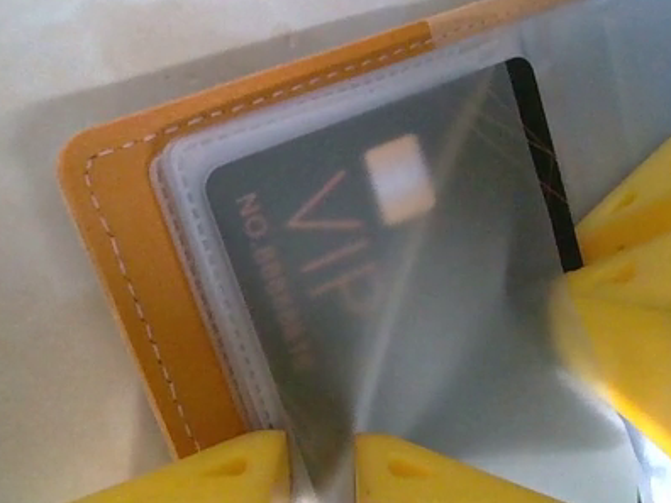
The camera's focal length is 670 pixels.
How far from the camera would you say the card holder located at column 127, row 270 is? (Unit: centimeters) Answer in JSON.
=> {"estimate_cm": 8.5}
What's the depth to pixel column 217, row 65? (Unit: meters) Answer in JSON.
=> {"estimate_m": 0.094}
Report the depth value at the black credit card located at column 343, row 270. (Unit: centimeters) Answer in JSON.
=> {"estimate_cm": 9.5}
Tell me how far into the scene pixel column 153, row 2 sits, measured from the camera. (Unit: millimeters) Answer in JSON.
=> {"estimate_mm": 89}
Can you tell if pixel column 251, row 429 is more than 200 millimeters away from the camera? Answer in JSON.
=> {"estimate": false}
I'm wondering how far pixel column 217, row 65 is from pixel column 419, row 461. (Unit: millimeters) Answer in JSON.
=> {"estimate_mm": 60}
